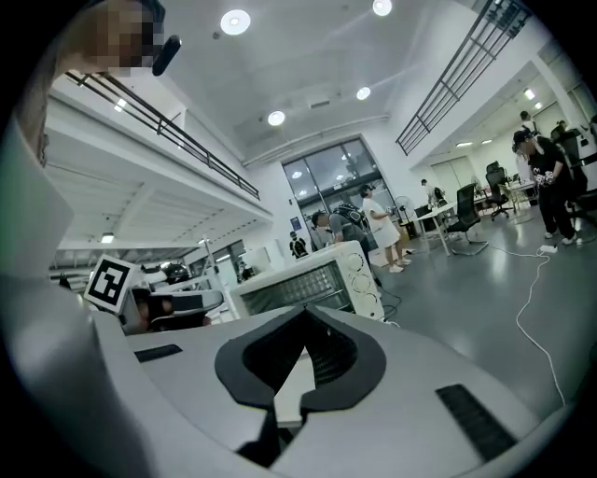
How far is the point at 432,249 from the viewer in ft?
7.63

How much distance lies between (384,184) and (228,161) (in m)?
5.10

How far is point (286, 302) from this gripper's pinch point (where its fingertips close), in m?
0.56

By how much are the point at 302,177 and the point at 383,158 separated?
2951 mm

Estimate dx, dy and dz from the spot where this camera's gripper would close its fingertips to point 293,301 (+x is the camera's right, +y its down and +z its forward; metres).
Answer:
(-0.055, 0.225, 0.506)

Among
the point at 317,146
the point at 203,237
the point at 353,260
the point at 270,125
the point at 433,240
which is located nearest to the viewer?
the point at 353,260

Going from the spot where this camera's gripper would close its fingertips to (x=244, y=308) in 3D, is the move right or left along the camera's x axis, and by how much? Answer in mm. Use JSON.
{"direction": "left", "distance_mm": 181}

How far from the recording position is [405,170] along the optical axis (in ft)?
13.01

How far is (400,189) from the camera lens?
4004 mm

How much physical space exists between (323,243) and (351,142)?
4016mm

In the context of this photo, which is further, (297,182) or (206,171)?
(297,182)

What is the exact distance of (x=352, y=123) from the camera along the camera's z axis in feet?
13.21

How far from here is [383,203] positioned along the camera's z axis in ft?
14.57

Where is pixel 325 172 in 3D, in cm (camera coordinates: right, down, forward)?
(64.6, -241.9, 473.1)

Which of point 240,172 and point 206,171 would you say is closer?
point 206,171

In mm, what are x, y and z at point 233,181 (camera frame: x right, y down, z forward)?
(-1860, -1486, 3203)

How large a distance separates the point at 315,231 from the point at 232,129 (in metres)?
4.11

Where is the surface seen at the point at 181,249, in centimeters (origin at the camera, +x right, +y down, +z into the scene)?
(-145.7, 11.2, 132.2)

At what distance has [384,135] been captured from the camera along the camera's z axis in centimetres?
411.1

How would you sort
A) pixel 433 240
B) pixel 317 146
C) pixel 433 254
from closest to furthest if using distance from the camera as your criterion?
pixel 433 254 → pixel 433 240 → pixel 317 146

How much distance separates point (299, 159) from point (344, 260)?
5.46 meters

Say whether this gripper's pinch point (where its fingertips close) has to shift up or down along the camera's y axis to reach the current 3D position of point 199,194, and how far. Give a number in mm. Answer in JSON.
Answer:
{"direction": "up", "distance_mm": 748}

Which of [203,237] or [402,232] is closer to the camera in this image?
[203,237]

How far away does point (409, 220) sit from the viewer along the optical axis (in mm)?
3713

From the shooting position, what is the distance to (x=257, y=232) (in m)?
4.66

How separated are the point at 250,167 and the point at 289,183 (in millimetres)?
1663

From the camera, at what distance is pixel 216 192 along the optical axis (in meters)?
2.08
